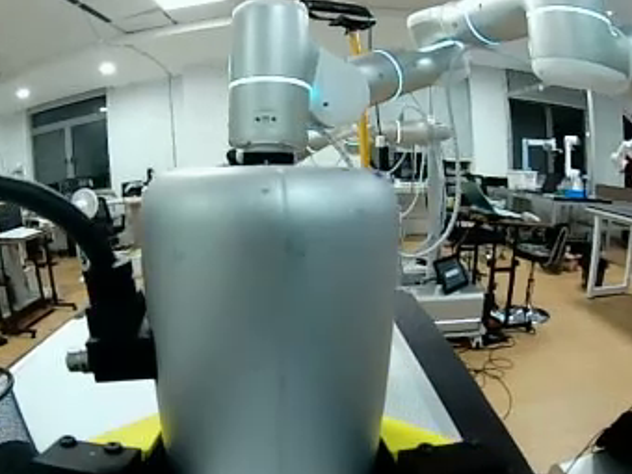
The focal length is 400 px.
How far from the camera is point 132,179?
17.048 ft

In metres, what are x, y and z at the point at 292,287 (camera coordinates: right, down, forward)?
(-0.004, 0.009, 0.067)

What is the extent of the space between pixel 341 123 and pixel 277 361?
485 mm

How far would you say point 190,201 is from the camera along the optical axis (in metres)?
0.067

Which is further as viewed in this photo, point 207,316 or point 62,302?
point 62,302

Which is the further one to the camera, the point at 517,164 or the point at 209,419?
the point at 517,164

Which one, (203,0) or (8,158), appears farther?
(8,158)

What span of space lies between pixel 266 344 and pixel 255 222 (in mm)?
22

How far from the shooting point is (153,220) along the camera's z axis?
0.071 m

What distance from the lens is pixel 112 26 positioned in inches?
123.94

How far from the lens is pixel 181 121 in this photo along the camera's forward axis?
5.092 meters

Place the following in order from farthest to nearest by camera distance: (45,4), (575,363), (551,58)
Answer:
(45,4), (575,363), (551,58)

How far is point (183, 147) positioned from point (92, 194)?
1726 mm

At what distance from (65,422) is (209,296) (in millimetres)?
414

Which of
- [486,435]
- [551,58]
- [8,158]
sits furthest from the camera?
[8,158]

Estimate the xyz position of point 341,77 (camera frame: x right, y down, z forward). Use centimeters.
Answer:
(3.7, -21.5, 49.8)

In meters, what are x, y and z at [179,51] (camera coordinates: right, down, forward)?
(-1.568, -2.280, 4.153)

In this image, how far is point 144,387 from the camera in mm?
424

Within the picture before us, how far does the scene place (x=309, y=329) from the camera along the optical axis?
0.227 ft

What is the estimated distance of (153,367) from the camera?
0.078m

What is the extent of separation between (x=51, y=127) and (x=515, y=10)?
650.6cm

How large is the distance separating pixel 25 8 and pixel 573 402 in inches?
178.58

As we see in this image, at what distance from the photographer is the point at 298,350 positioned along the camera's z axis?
69 millimetres
